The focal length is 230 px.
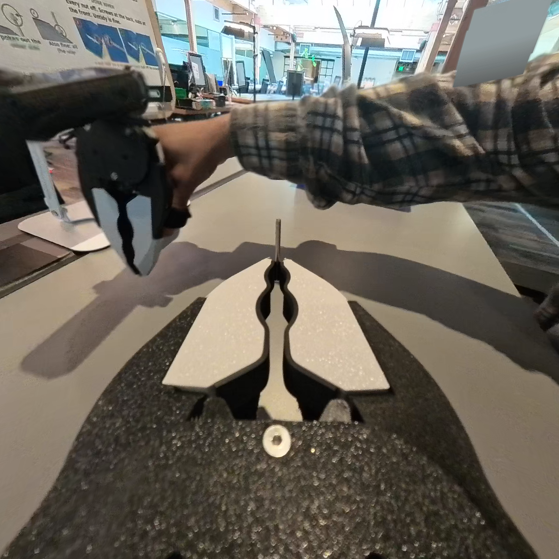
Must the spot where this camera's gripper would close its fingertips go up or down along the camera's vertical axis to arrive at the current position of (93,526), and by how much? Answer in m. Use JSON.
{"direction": "down", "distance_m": 0.050}

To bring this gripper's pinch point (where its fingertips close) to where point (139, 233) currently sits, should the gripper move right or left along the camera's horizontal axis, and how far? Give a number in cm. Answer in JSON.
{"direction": "left", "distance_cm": 13.9}

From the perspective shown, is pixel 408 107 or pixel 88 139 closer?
pixel 88 139

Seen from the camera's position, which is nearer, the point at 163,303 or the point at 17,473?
the point at 17,473

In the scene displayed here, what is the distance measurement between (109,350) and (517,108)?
43.5 cm

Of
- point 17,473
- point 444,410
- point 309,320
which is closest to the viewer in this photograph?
point 444,410

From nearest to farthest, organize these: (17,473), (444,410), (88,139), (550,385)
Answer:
(444,410) < (17,473) < (88,139) < (550,385)

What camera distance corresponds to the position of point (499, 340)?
0.264 metres

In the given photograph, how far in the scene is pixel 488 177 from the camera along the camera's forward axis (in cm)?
24.9

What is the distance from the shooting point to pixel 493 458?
175 millimetres

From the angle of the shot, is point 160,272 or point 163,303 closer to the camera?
point 163,303

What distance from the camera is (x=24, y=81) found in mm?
131

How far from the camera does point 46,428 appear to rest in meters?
0.167

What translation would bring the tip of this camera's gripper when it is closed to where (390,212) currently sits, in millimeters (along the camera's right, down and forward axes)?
(252, -143, 389)

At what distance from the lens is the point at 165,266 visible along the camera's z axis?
1.043 ft

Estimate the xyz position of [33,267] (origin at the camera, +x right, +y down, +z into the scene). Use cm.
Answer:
(-30.6, -1.5, 29.2)

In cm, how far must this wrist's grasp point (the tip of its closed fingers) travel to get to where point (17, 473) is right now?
21.0

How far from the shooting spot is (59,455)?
0.155 metres

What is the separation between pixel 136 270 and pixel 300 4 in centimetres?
749.3

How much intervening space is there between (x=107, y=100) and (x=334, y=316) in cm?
22.1

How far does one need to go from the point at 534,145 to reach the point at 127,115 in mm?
361

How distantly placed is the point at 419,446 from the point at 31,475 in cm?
22.6

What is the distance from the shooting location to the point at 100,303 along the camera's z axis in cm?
25.8

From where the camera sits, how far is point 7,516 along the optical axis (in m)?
0.133

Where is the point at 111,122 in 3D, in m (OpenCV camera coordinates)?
(-0.139, -0.130, 0.194)

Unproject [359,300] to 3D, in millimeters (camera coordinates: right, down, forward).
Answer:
(101, 27, 296)

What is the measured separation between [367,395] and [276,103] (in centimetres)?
28.6
